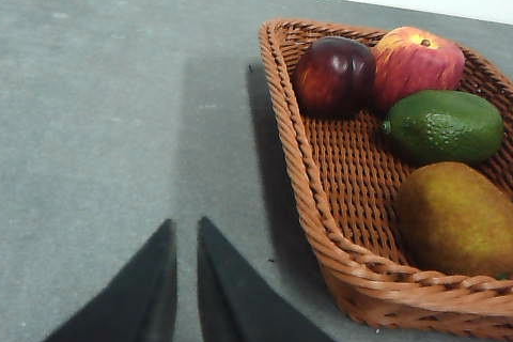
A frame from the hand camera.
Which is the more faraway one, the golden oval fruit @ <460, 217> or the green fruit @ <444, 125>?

The green fruit.

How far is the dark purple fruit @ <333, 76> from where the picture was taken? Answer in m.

0.364 m.

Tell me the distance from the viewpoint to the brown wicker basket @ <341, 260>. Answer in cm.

20.0 cm.

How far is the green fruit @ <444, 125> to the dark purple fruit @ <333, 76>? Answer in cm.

8.1 cm.

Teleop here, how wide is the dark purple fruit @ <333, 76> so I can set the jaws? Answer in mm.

59 mm.

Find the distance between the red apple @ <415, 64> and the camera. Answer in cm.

36.8 cm.

